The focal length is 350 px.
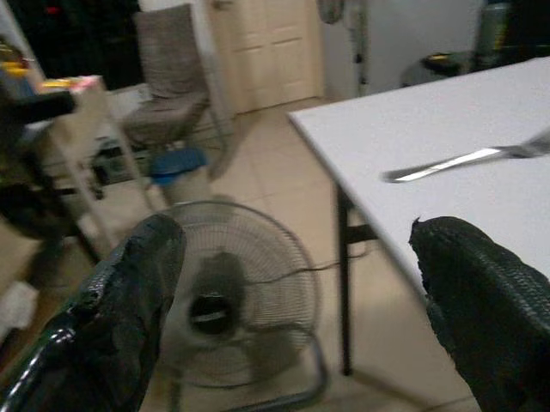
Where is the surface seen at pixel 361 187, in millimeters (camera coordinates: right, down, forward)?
(87, -17, 343)

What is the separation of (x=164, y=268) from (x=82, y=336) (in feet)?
0.089

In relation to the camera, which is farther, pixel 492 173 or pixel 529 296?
pixel 492 173

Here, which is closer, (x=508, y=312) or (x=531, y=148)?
(x=508, y=312)

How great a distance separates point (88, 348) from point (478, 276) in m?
0.075

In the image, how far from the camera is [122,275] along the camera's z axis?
70mm

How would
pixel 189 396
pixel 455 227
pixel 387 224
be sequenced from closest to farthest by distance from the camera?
pixel 455 227 → pixel 387 224 → pixel 189 396

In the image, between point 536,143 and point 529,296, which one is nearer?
point 529,296

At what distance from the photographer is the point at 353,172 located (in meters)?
0.371

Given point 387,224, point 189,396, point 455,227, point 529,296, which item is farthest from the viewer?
point 189,396

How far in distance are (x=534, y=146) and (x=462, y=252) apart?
0.352 meters

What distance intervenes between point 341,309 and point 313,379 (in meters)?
0.230

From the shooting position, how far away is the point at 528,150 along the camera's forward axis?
34.1cm

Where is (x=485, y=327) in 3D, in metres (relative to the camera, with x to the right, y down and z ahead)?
(0.043, 0.025, 0.069)

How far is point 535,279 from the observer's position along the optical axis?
0.064 meters

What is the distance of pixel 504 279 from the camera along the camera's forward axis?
0.215ft

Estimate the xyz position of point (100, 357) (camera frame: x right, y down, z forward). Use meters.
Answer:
(-0.030, 0.027, 0.061)

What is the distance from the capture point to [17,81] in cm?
86.8

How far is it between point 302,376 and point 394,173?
67.5 cm

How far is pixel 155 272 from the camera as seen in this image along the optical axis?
0.079m

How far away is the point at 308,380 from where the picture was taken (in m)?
0.841

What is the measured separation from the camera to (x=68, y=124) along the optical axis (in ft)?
3.066
